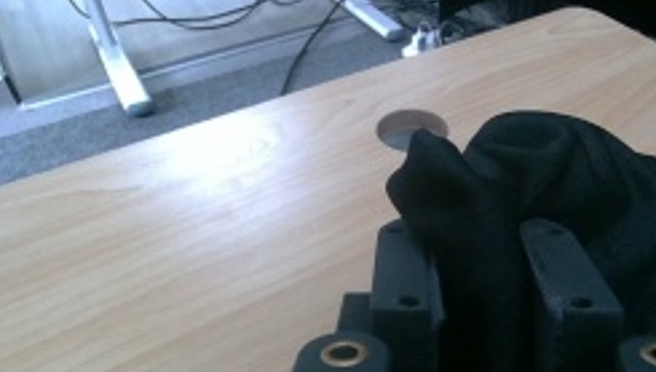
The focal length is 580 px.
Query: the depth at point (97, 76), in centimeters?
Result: The camera is 175.4cm from point (97, 76).
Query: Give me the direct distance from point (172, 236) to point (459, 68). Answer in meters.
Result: That's roughly 0.253m.
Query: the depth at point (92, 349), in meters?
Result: Estimated at 0.288m.
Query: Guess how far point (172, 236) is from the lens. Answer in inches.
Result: About 13.4in.
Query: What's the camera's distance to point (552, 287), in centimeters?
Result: The depth is 7.6cm.
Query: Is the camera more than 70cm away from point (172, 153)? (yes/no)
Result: No.
